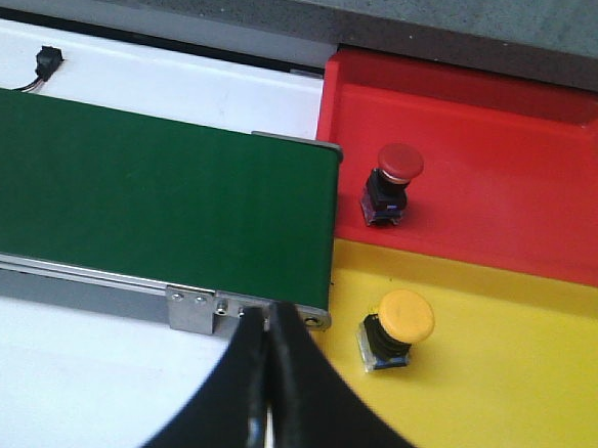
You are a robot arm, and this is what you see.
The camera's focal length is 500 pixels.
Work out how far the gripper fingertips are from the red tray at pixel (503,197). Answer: ~18 inches
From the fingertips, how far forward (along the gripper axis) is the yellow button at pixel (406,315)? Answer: ~8 inches
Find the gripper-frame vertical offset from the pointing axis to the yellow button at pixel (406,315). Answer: 4 inches down
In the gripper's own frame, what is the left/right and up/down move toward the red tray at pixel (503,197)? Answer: 9 inches right and 4 inches down
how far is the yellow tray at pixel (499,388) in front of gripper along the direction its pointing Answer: ~9 inches
